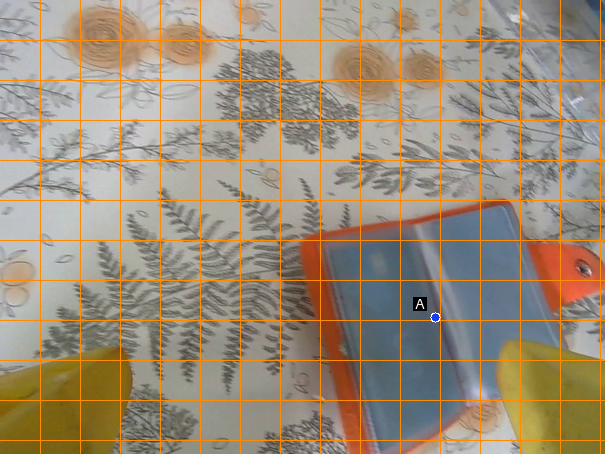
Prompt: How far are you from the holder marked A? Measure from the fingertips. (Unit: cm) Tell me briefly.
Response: The Euclidean distance from the gripper fingertips to the holder marked A is 11.2 cm.

